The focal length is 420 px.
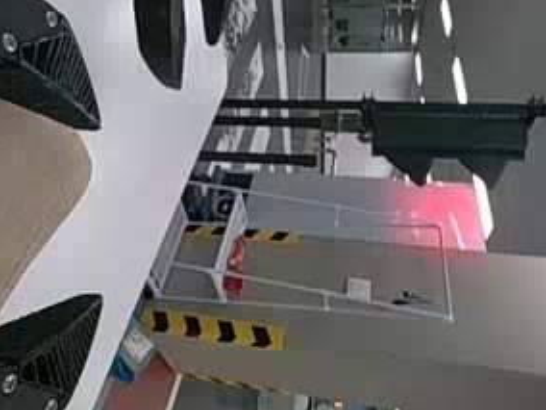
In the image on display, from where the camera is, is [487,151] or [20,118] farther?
[487,151]

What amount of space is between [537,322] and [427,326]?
0.513m

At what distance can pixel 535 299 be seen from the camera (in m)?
2.131

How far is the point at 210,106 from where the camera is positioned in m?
0.788

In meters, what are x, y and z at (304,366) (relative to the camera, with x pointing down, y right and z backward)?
(0.889, 0.171, -2.290)

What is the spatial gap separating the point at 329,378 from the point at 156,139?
213.0cm

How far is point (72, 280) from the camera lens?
42.7cm

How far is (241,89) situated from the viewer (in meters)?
4.085

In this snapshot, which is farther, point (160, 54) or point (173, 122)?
point (173, 122)

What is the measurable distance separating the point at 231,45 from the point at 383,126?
2.083m

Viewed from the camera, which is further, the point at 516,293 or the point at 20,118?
the point at 516,293

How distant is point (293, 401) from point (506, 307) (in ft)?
18.238

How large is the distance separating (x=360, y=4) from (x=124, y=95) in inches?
429.50

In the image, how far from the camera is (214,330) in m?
2.221

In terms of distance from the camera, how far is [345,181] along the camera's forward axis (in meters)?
2.867

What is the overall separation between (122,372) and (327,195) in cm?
162.3

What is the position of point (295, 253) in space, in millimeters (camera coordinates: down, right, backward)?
(284, 126, -2471)

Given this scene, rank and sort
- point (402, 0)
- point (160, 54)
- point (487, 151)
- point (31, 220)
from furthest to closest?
point (402, 0)
point (487, 151)
point (31, 220)
point (160, 54)

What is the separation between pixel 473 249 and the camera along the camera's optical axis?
2.468 metres

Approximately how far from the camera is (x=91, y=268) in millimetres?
457

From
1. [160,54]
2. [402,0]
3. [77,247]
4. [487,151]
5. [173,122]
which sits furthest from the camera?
[402,0]

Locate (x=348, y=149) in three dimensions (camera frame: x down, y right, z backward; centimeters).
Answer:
(-146.0, 197.0, -1104.9)

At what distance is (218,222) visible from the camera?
266.8 cm
